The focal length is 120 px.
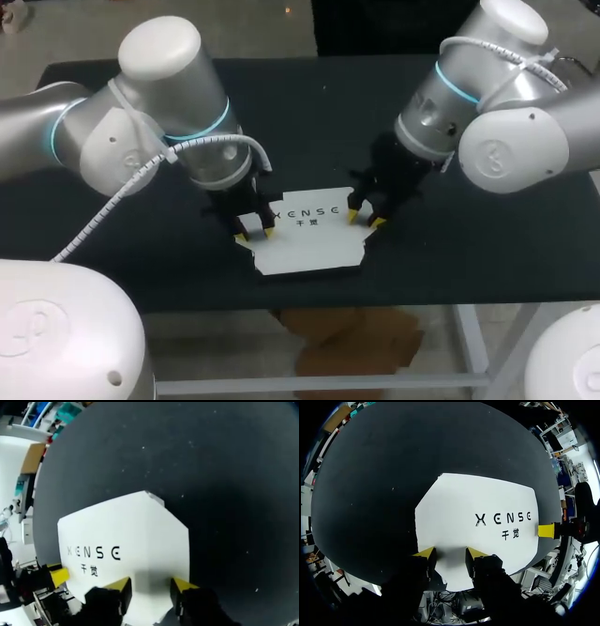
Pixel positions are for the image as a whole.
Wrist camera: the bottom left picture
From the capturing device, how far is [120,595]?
0.217 feet

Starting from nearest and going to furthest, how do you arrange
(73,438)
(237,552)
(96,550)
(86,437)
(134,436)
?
1. (237,552)
2. (96,550)
3. (134,436)
4. (86,437)
5. (73,438)

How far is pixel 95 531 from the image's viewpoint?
13.8 cm

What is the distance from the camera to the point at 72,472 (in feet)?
0.853

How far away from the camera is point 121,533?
0.122 m

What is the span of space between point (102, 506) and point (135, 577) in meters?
0.088

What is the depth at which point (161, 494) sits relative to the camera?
0.504ft

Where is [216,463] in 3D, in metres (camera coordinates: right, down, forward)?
(0.080, -0.065, 0.127)

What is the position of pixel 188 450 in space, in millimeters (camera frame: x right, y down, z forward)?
(51, -86, 143)

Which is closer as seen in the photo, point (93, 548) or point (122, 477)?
point (93, 548)

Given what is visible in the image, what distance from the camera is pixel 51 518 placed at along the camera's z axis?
302 millimetres

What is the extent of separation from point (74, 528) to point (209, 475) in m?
0.198

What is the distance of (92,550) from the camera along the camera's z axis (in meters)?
0.139

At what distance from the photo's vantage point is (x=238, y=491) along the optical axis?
0.373ft

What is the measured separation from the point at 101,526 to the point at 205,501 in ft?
0.401

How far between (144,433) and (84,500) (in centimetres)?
16.8

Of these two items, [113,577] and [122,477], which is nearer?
[113,577]

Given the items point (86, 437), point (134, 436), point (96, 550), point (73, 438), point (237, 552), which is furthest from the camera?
point (73, 438)

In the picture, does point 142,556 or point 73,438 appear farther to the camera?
point 73,438

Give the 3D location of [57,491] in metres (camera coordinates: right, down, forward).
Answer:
(-0.280, -0.079, 0.297)

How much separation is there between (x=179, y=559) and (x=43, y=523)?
0.492 meters

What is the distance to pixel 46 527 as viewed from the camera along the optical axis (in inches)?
12.73

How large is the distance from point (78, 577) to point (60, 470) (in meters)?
0.337
